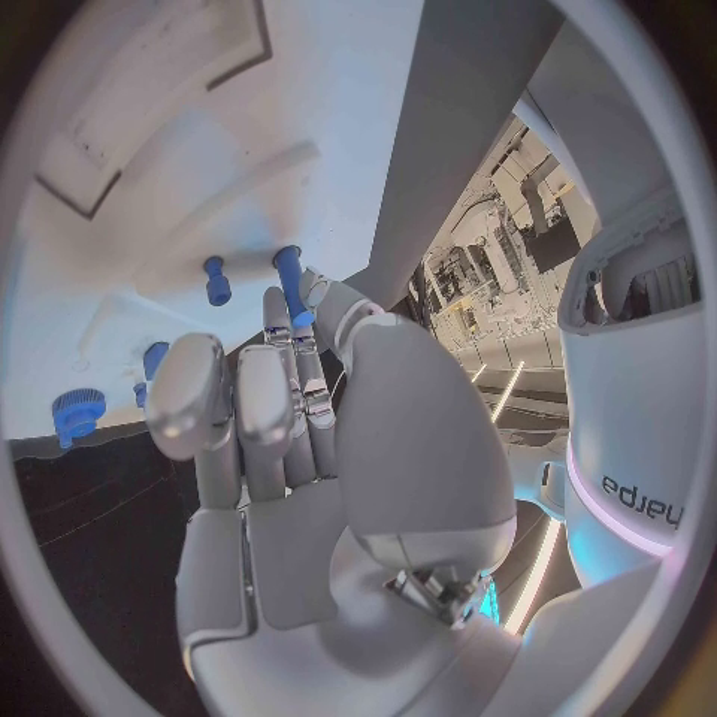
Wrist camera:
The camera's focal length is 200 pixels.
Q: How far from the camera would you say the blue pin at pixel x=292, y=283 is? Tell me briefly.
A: Approximately 12.3 centimetres.
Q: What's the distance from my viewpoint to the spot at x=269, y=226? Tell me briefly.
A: Somewhere near 10.2 centimetres.
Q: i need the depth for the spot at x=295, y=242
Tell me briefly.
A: 12.9 centimetres, roughly.
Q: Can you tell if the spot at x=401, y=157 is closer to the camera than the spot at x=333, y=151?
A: No.
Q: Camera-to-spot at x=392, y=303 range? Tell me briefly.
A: About 58.6 centimetres from the camera.
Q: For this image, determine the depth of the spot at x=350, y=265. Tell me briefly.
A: 21.2 centimetres, roughly.
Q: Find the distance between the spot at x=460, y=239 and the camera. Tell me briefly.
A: Estimated at 211.6 centimetres.
